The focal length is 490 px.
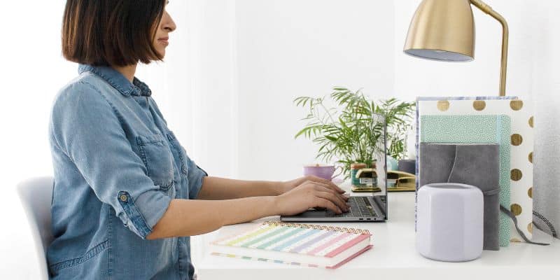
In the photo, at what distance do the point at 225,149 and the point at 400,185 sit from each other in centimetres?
159

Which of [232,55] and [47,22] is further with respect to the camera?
[232,55]

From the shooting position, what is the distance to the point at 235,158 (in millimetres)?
3121

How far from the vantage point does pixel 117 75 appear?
1032 mm

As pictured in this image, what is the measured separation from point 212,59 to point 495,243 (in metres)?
2.22

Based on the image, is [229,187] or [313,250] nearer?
[313,250]

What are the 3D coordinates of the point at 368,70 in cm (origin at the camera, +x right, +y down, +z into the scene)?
(56, -44, 310)

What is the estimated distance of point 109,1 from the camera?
966 mm

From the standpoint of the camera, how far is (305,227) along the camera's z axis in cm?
89

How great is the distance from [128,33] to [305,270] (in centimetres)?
61

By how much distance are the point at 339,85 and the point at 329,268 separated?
2.49 metres

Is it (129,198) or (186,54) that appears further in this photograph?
(186,54)

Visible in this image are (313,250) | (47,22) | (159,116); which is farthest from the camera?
(47,22)

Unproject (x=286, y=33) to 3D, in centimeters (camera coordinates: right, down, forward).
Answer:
(4, -68, 312)

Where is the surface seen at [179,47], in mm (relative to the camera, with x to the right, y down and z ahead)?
(-464, -425, 2258)

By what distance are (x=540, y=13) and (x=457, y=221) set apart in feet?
1.80

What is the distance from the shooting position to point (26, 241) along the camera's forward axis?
1.23 m

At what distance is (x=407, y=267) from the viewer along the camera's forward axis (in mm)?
708

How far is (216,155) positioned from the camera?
2.80 metres

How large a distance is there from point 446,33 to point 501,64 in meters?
0.14

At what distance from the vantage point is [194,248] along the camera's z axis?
2377mm

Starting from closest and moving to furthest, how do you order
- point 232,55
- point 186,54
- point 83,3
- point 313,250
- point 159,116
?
point 313,250
point 83,3
point 159,116
point 186,54
point 232,55

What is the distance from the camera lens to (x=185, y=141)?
228 cm
